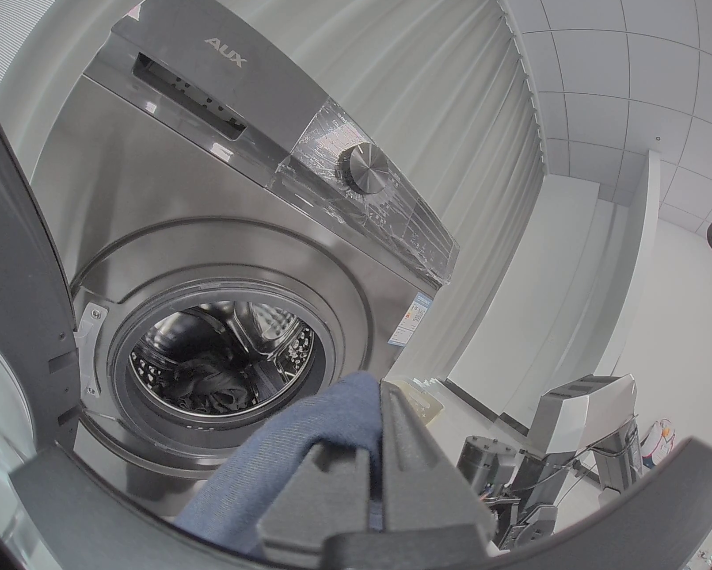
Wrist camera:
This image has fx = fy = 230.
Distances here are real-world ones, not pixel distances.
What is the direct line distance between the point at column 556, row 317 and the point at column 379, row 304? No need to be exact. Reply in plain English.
The segment joining the point at column 556, row 317 and the point at column 379, row 304 has a length of 8 ft.
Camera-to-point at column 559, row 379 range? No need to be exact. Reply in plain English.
Seen from the camera, the point at column 559, row 379 lies at a depth of 6 ft.
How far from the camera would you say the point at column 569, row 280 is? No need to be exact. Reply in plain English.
Relative to the camera, the point at column 569, row 280 sits at a depth of 6 ft.
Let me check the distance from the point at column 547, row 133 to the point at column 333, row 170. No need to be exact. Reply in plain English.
The Euclidean distance from the point at column 547, row 133 to the point at column 333, row 170 measures 9 ft.
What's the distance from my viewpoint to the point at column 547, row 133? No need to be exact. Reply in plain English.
The estimated depth of the point at column 547, row 133 from the camera is 5 ft.
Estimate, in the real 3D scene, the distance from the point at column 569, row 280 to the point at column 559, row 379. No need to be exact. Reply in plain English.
As the crow flies, the point at column 569, row 280 to the point at column 559, row 379 is 3 ft.
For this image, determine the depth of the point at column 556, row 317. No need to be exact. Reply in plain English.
From where the picture was taken, the point at column 556, row 317 is about 6 ft away.
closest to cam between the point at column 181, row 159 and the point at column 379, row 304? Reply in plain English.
The nearer to the camera, of the point at column 181, row 159 and the point at column 379, row 304, is the point at column 181, row 159.
